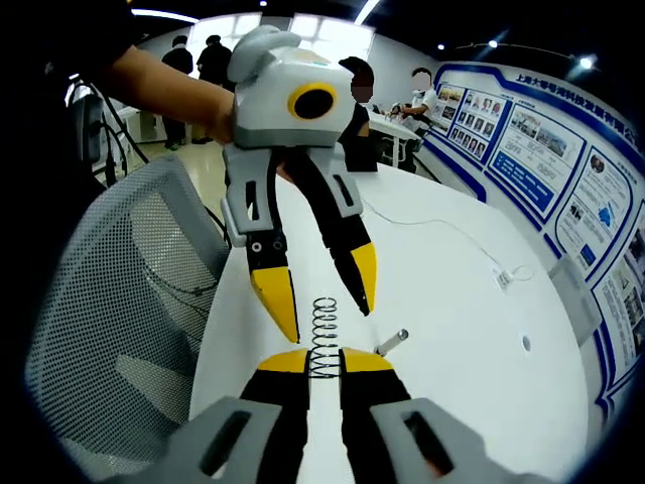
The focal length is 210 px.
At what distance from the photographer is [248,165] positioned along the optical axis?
0.12 metres

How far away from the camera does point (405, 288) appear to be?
1.054 feet

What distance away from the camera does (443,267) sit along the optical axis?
383 mm

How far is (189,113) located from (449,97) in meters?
4.40

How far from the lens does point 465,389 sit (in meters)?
0.21

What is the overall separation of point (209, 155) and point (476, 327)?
120.21 inches

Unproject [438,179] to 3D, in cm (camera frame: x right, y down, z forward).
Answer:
(198.8, -124.5, 324.4)

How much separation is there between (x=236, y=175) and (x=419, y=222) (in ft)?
1.53

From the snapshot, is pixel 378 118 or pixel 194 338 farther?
pixel 378 118

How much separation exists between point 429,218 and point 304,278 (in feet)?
1.32

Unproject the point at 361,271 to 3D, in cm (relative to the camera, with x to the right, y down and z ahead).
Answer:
(2.3, 1.4, 14.0)

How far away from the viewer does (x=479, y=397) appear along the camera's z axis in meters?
0.20

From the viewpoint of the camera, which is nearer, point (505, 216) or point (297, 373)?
point (297, 373)

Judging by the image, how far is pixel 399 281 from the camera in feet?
1.08

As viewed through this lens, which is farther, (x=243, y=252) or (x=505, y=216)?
(x=505, y=216)

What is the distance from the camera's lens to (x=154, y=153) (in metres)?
2.21

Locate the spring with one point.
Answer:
(324, 328)

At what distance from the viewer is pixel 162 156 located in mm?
175
